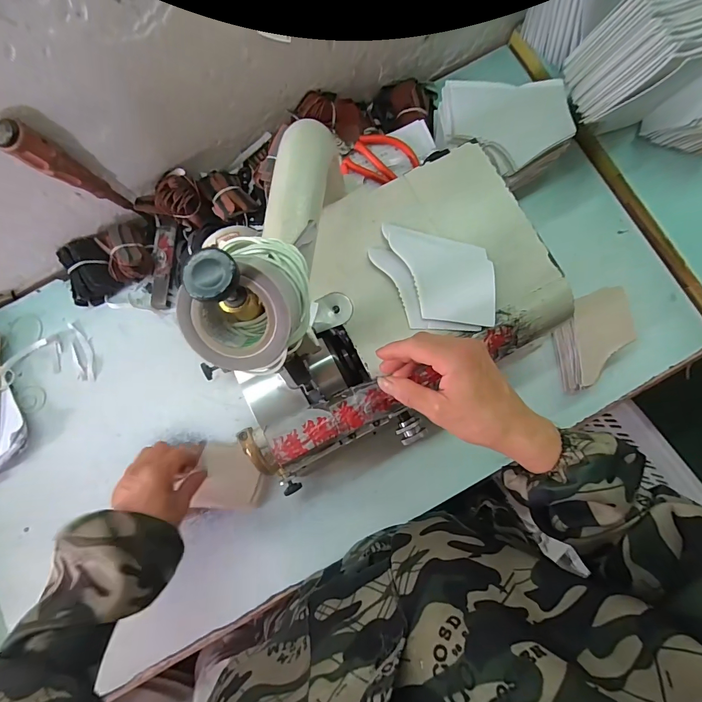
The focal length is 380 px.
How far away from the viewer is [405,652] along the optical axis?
24.2cm

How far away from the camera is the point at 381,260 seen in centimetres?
38.8

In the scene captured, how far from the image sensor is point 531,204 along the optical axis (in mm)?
561

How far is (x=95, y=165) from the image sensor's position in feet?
1.446

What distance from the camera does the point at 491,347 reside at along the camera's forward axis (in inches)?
15.04

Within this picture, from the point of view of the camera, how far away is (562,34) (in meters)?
0.515

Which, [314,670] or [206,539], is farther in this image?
[206,539]

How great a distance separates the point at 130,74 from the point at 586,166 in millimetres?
579

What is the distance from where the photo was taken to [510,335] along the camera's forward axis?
380mm

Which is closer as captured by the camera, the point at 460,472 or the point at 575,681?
the point at 575,681

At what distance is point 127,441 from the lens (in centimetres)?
51.3

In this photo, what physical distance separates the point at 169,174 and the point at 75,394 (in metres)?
0.327

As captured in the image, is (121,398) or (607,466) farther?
(121,398)

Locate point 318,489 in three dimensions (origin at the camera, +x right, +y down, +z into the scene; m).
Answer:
(-0.042, 0.180, 0.492)

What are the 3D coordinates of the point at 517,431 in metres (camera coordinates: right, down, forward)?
(0.125, 0.060, 0.284)

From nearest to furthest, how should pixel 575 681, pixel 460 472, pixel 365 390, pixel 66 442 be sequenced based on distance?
pixel 575 681 < pixel 365 390 < pixel 460 472 < pixel 66 442

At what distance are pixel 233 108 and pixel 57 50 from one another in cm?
18.3

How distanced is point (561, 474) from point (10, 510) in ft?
2.179

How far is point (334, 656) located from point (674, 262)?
631 millimetres

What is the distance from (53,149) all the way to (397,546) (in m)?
0.500

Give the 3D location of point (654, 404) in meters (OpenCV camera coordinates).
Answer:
(1.062, 0.186, 1.326)

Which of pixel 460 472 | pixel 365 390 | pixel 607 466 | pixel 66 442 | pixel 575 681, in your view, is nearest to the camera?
pixel 575 681

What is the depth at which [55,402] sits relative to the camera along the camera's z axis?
20.78 inches
